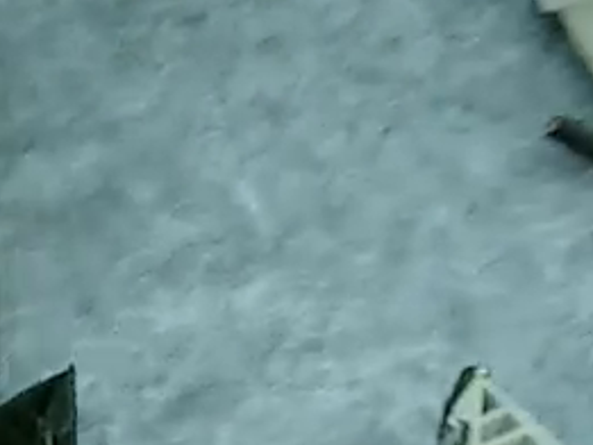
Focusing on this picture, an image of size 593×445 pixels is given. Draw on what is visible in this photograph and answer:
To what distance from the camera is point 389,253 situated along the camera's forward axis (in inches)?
7.63

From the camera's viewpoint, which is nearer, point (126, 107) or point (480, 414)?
point (480, 414)

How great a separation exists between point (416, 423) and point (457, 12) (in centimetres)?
7.6

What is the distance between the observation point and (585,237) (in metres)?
0.200

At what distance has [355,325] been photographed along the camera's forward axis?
0.637ft

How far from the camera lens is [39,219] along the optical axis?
7.14 inches

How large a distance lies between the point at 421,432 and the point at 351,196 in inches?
1.85

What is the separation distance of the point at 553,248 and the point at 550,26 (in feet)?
0.132

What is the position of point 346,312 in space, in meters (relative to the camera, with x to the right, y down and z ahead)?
(0.009, 0.017, 0.193)

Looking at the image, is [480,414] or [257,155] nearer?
[480,414]

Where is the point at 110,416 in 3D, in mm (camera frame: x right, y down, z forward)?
(-34, 36, 187)

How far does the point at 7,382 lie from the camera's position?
183mm

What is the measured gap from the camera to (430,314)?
0.196 m

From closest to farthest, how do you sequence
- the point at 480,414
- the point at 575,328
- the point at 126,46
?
the point at 480,414
the point at 126,46
the point at 575,328

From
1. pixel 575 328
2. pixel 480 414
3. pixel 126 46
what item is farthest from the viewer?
pixel 575 328

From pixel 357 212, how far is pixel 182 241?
0.032 m

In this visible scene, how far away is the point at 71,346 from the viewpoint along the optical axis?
185 mm

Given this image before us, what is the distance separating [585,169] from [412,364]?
0.155 feet

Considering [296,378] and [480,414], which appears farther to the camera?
[296,378]

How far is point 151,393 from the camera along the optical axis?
18.8 centimetres

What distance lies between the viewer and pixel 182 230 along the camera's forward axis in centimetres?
18.6

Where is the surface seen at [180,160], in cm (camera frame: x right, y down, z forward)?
(-2.1, -1.1, 18.5)

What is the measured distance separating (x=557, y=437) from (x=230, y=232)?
2.90 inches
